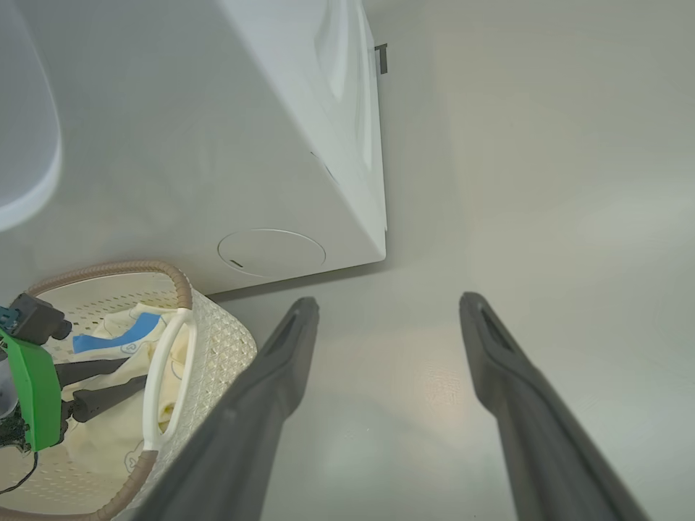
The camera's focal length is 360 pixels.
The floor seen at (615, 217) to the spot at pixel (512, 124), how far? 7.7 inches
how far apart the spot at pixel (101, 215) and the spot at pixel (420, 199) 13.9 inches
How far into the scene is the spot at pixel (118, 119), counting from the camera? 10.2 inches
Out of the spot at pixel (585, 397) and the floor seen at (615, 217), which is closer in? the spot at pixel (585, 397)
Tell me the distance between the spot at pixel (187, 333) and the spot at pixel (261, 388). 12.5 inches
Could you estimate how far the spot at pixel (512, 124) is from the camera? 19.3 inches
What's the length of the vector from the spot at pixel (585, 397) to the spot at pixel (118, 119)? 17.5 inches
